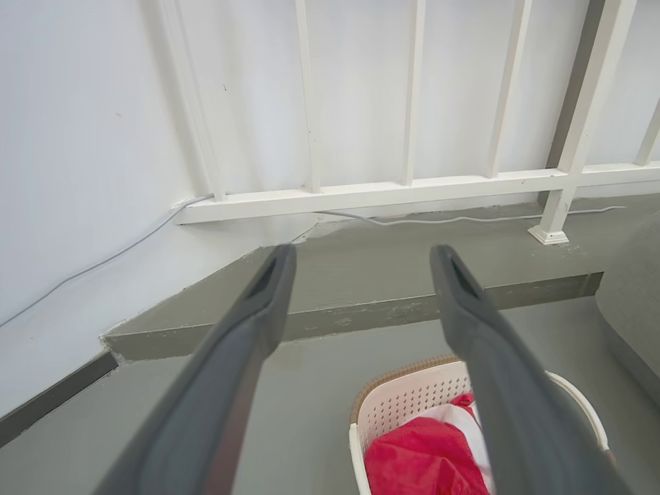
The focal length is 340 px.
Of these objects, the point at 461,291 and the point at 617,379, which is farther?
the point at 617,379

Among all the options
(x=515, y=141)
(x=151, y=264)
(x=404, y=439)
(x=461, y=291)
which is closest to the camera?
(x=461, y=291)

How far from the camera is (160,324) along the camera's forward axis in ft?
2.263

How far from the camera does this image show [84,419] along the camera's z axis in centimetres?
61.4

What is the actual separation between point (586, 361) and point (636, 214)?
2.052ft

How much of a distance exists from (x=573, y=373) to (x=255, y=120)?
829 millimetres

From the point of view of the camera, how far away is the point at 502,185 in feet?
2.408

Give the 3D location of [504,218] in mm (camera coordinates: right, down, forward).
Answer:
(510, -84, 941)

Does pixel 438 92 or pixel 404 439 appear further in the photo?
pixel 438 92

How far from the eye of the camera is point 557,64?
0.839m

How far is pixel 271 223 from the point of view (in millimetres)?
902

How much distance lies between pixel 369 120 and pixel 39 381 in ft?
2.935

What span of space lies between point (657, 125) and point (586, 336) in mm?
532

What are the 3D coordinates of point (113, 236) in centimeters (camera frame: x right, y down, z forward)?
(-38.3, -2.1, 60.9)

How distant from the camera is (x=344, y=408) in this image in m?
0.597

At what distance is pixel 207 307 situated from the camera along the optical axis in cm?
72.4

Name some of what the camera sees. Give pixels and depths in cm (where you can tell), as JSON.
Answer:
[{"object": "white wall", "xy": [36, 150], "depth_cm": 48.3}, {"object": "basket", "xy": [408, 398], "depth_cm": 50.7}, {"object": "white railing", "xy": [434, 186], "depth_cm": 71.5}, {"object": "thin cable", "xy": [462, 220]}]

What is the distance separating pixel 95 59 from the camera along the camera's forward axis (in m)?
0.495
